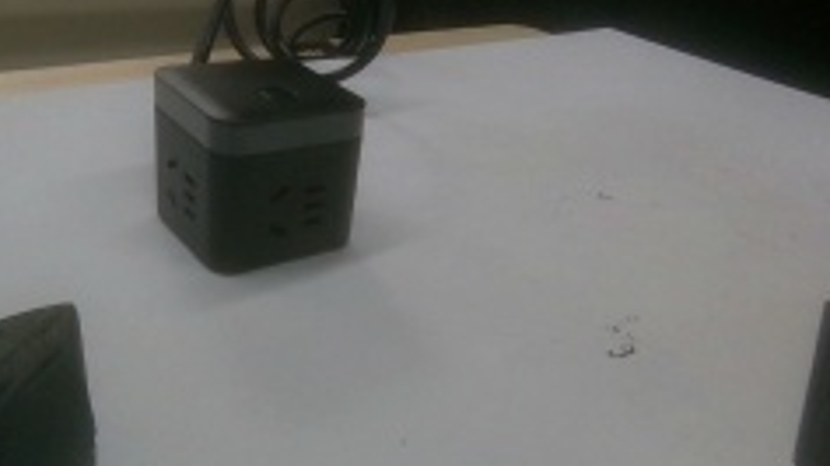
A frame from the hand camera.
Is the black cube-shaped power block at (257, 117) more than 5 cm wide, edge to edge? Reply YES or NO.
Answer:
YES
